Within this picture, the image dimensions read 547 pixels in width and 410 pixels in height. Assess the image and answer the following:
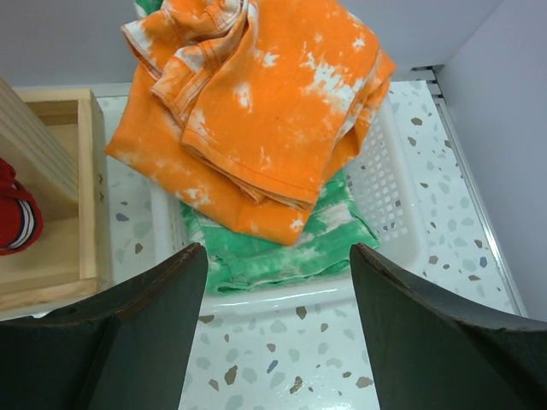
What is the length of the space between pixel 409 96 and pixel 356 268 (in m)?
0.486

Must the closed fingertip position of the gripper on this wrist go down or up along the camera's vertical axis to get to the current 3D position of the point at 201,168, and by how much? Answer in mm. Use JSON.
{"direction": "up", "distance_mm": 57}

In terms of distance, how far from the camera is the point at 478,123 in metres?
0.536

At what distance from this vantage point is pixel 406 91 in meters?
0.541

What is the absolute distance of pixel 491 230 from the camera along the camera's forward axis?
503 mm

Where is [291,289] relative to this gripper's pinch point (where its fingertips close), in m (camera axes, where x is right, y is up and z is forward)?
(0.012, -0.054, 0.157)

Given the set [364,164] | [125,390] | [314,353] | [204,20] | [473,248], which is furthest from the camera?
[473,248]

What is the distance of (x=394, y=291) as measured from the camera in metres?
0.094

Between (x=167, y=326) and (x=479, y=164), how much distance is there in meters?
0.580

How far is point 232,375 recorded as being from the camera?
0.365 m

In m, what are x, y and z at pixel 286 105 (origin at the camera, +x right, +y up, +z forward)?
(0.007, 0.108, 0.347)

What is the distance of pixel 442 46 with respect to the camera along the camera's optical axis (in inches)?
21.39

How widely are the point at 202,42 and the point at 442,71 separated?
47.7 cm

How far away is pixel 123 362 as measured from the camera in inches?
2.85

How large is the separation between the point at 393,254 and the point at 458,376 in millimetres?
317

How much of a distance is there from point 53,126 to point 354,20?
13.96 inches

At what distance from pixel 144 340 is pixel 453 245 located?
0.474 metres

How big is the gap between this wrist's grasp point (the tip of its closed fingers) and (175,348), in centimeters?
6.0

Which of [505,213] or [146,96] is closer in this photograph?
[146,96]

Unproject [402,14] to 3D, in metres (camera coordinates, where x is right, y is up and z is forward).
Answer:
(0.170, 0.272, 0.463)

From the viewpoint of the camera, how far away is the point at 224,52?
298 mm

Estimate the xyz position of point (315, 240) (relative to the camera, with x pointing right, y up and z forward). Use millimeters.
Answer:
(39, -33, 368)

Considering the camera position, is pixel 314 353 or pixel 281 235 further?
pixel 314 353

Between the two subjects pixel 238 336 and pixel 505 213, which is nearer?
pixel 238 336

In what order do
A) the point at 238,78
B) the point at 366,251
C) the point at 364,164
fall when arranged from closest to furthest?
the point at 366,251, the point at 238,78, the point at 364,164

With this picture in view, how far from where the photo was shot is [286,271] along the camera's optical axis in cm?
33.4

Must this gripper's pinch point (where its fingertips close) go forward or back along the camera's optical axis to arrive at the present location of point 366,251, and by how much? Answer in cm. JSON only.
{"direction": "back", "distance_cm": 1.8}
